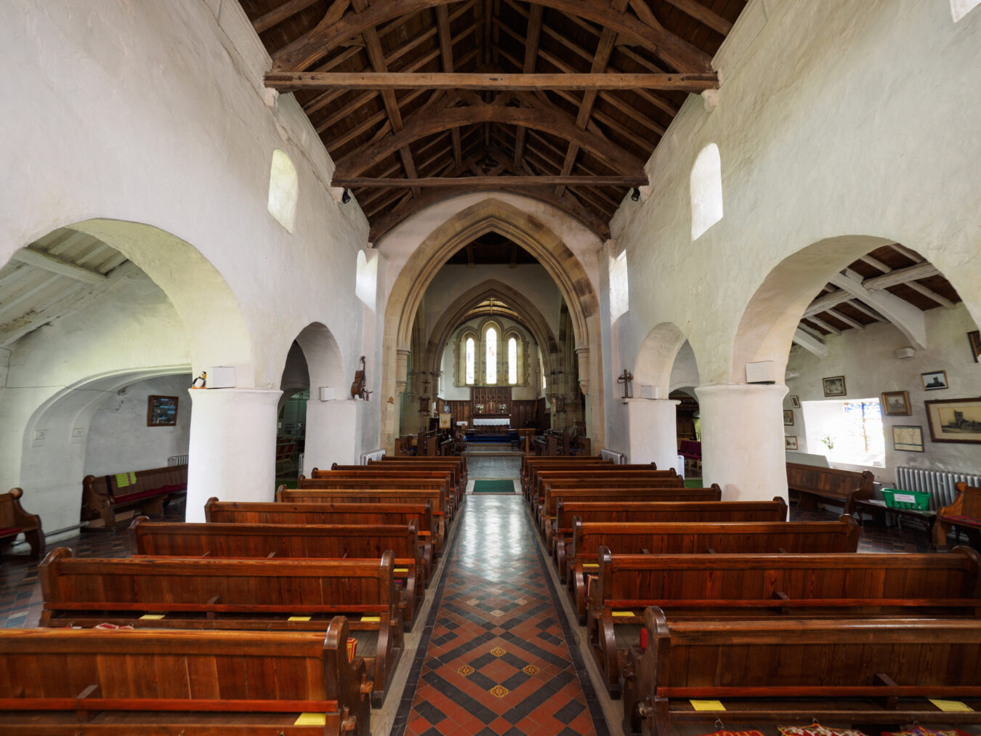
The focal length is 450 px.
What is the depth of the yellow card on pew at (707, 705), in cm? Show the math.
Endpoints: (690, 705), (724, 705)
True size ≈ 15.5 cm
Apparent size = 724 − 690 = 34 px
Distance = focal length × true size / apparent size = 450 × 15.5 / 34 = 205.1 cm
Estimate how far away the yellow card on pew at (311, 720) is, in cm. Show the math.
Endpoints: (294, 722), (325, 722)
True size ≈ 12.7 cm
Apparent size = 325 − 294 = 31 px
Distance = focal length × true size / apparent size = 450 × 12.7 / 31 = 184.4 cm
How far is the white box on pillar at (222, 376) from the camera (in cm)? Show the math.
Endpoints: (206, 377), (235, 377)
True size ≈ 32.5 cm
Apparent size = 235 − 206 = 29 px
Distance = focal length × true size / apparent size = 450 × 32.5 / 29 = 504.3 cm
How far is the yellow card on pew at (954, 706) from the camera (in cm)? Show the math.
Endpoints: (932, 705), (972, 707)
True size ≈ 18.2 cm
Apparent size = √((972 − 932)² + (707 − 705)²) = 40 px
Distance = focal length × true size / apparent size = 450 × 18.2 / 40 = 204.8 cm
